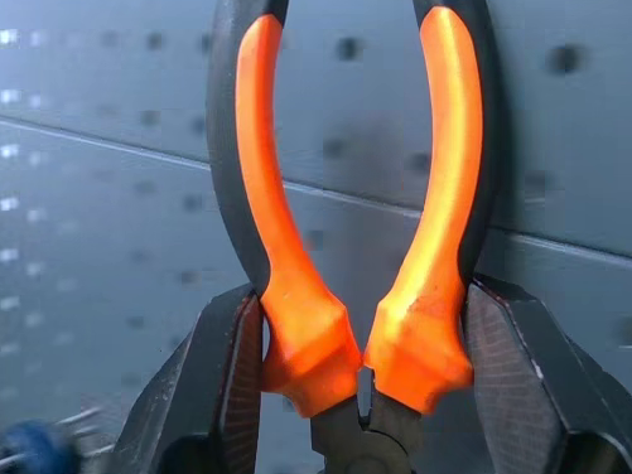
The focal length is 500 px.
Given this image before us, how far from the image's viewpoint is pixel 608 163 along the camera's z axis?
0.10m

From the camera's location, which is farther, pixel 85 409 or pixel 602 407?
pixel 85 409

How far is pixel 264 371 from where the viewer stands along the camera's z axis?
8.6cm

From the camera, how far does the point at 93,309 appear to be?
0.19 m

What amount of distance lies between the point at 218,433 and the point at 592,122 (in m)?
0.09

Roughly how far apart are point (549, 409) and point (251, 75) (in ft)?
0.22

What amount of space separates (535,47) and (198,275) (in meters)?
0.11

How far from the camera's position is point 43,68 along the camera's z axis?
0.20 m

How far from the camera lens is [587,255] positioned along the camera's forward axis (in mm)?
100

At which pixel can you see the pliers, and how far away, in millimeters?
[434,233], 86 millimeters

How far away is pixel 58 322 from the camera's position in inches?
8.17

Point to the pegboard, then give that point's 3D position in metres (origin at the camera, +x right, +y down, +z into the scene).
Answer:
(626, 100), at (0.058, -0.026, 0.093)

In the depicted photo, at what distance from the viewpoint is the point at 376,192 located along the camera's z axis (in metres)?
0.12

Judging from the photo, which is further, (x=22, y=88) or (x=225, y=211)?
(x=22, y=88)

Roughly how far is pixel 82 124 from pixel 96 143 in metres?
0.01

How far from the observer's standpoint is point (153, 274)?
0.17m

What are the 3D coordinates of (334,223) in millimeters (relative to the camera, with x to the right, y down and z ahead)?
(5, -3, 130)

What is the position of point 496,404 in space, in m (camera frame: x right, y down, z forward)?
(0.029, 0.027, 0.078)

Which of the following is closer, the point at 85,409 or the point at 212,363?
the point at 212,363
